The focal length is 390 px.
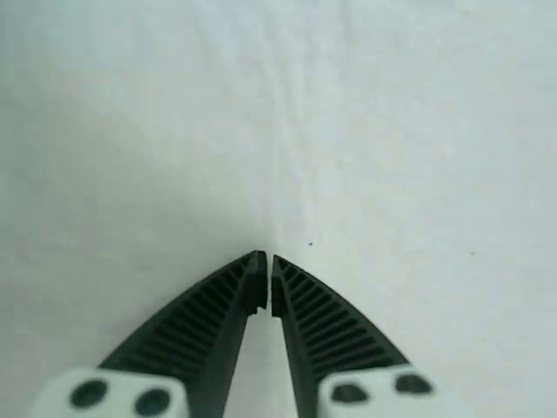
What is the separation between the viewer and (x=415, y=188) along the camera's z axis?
0.131 metres

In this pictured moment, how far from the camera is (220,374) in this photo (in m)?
0.093

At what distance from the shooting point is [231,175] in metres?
0.124

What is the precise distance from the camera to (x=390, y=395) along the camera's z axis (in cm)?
7.4

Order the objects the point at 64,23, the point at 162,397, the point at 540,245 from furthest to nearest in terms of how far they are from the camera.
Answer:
1. the point at 540,245
2. the point at 64,23
3. the point at 162,397

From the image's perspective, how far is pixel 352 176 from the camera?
128 mm

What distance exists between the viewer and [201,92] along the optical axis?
0.394 ft

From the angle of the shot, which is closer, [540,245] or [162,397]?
[162,397]

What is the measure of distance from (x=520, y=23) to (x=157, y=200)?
132 millimetres

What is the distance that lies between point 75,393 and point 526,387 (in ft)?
0.489

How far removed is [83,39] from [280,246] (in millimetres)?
85

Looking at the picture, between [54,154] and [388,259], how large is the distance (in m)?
0.110

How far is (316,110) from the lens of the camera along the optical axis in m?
0.125

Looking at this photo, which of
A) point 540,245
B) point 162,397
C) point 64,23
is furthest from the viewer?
point 540,245

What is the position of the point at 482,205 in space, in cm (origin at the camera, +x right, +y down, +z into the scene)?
(6.7, -0.1, 13.5)

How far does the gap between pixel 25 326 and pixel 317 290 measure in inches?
3.58

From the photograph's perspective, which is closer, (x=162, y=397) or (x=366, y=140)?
(x=162, y=397)

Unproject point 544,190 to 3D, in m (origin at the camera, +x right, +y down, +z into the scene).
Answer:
(0.090, -0.007, 0.137)

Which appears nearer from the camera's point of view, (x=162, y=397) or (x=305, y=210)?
(x=162, y=397)

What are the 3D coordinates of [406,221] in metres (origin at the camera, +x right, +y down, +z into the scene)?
(0.040, 0.004, 0.132)

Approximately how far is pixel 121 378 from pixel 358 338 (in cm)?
5.0

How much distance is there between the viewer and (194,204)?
123 millimetres

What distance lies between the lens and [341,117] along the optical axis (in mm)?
126
